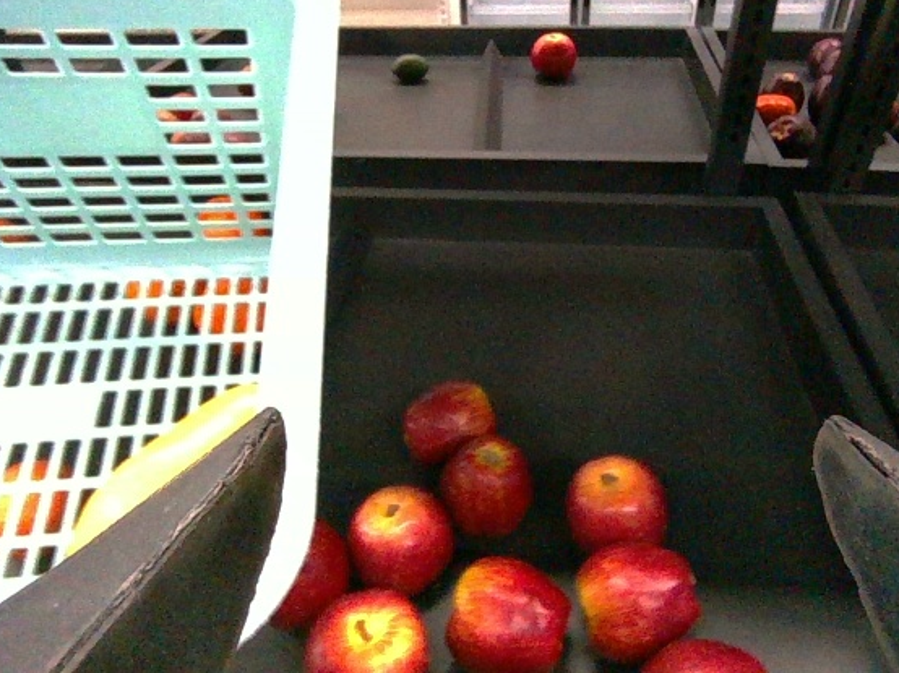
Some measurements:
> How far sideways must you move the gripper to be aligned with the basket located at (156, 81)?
left: 177 mm
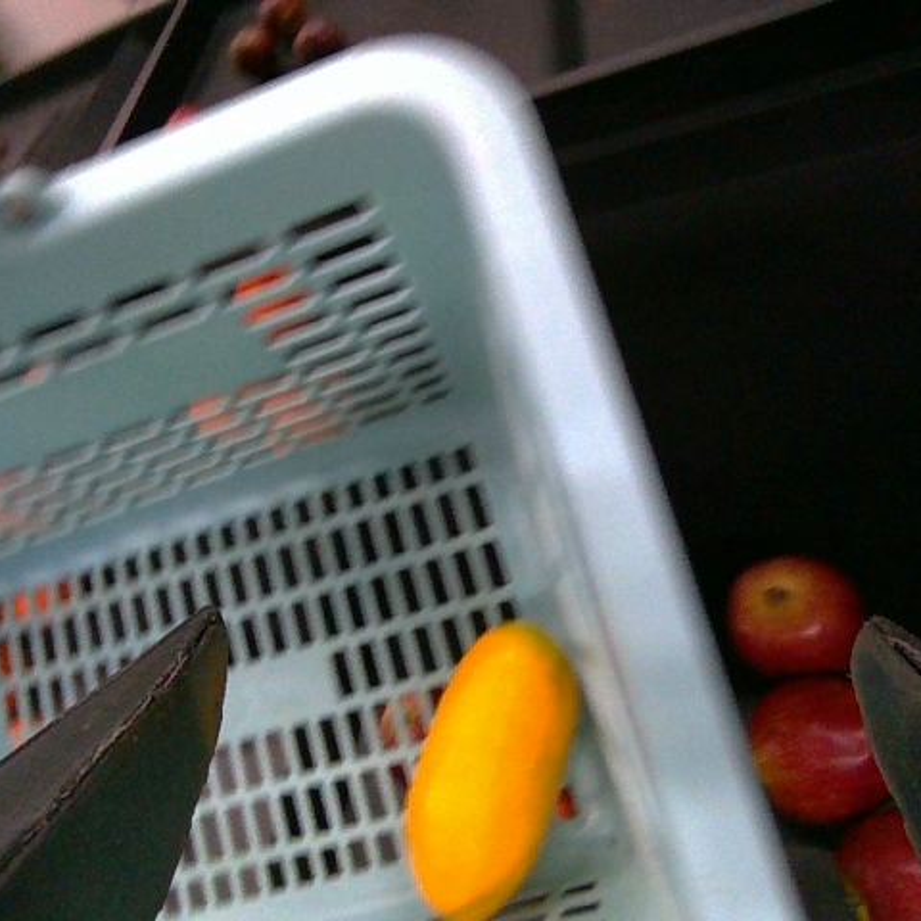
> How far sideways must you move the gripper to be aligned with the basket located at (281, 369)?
left: 81 mm
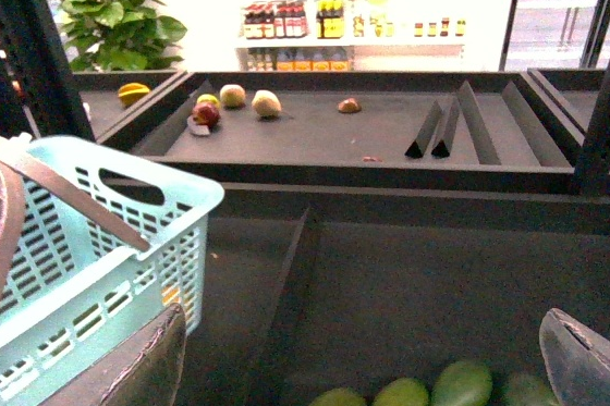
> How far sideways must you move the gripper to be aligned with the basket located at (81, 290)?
left: 209 mm
